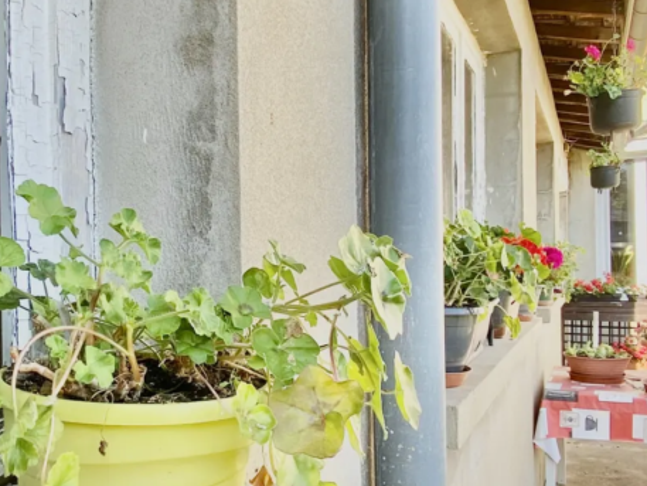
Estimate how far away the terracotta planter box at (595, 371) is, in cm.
408.6
